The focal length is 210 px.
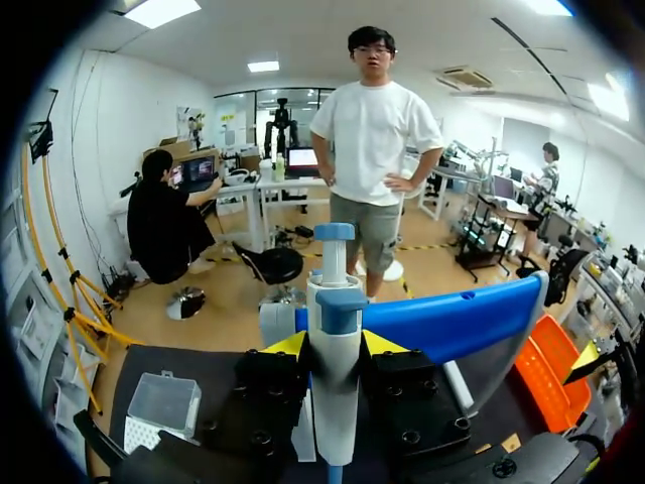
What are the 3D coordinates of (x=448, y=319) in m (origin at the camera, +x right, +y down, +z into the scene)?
(0.087, 0.050, 0.138)

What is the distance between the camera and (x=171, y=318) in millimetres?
1267

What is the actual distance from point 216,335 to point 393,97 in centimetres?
170.1

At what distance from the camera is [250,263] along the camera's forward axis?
1.05 m

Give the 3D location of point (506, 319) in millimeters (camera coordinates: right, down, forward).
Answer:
(173, 67, 154)

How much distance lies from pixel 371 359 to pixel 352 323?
18mm

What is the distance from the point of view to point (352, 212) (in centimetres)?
103.8

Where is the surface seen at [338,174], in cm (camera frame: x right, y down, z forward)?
(2.6, -37.5, 99.2)

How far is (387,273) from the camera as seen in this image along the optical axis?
5.904ft

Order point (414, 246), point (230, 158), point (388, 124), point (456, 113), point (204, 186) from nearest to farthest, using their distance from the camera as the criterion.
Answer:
1. point (388, 124)
2. point (204, 186)
3. point (414, 246)
4. point (230, 158)
5. point (456, 113)

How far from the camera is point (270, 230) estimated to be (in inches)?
93.64

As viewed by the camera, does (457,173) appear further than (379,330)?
Yes

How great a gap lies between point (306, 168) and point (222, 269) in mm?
1189

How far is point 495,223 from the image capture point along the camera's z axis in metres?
2.21

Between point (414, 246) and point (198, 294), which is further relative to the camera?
point (414, 246)

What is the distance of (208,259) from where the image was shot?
190.5 centimetres

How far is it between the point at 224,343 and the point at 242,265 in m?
0.84

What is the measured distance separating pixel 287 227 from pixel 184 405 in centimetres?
241.3

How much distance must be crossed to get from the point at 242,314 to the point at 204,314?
1.049 feet

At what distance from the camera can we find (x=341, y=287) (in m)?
0.09

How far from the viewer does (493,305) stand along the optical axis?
5.64 inches

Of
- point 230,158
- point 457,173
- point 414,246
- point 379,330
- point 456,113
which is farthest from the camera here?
point 456,113

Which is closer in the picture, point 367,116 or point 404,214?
point 367,116
